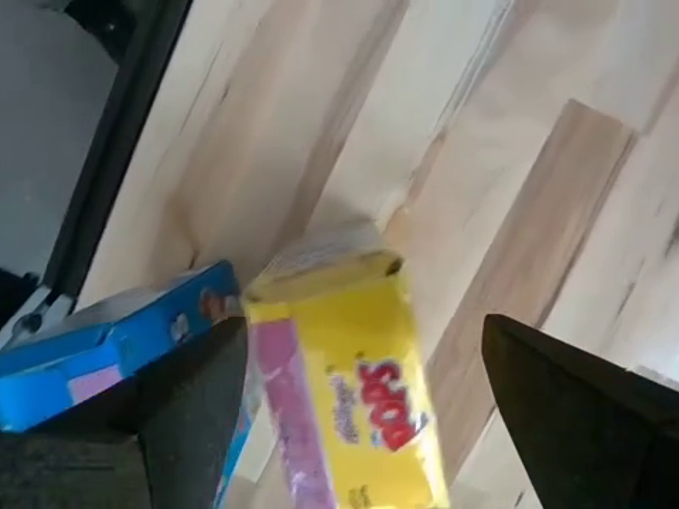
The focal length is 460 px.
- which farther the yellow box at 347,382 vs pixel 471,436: pixel 471,436
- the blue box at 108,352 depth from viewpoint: 116 mm
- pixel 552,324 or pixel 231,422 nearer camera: pixel 231,422
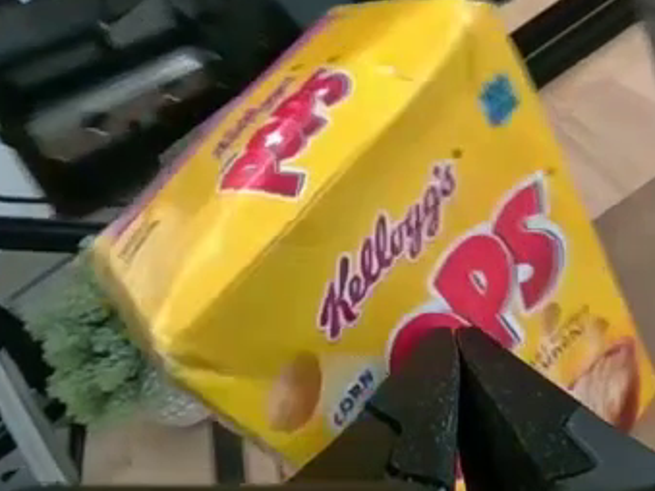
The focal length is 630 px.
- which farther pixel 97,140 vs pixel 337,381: pixel 97,140
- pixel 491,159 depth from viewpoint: 108 mm
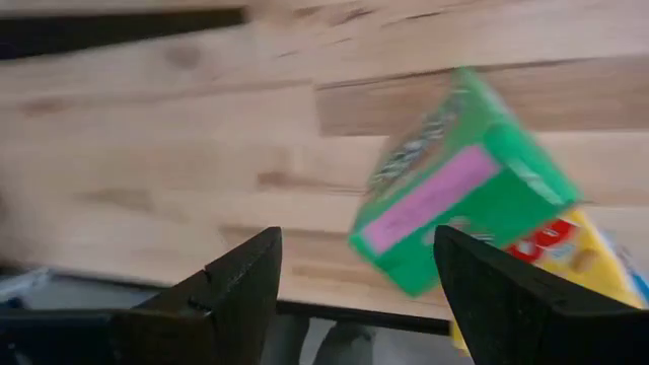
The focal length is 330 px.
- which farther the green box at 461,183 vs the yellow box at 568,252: the yellow box
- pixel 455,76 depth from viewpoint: 205 mm
